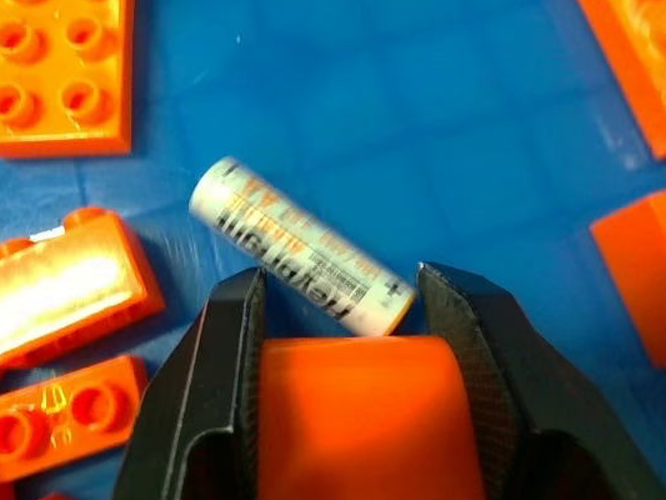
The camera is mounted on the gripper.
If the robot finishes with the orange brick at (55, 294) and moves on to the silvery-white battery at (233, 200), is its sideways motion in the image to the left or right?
Right

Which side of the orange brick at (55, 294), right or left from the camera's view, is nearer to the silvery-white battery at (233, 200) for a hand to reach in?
Right

